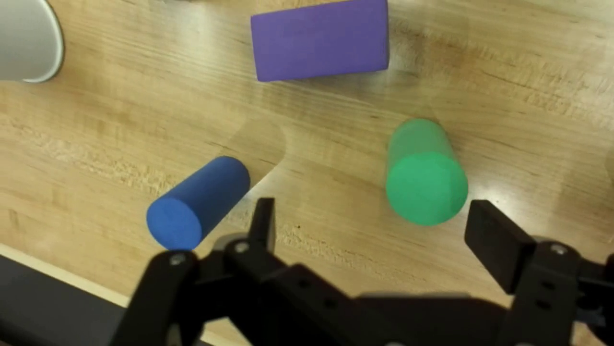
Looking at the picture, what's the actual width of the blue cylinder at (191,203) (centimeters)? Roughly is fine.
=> approximately 4 cm
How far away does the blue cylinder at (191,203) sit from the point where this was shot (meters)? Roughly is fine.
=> approximately 0.21 m
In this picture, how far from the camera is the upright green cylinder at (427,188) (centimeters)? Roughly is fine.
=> approximately 17 cm
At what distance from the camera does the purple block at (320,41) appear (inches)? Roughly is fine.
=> approximately 8 in
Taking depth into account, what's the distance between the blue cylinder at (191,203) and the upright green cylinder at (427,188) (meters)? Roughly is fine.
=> approximately 0.14 m
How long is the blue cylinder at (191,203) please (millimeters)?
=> approximately 85 mm
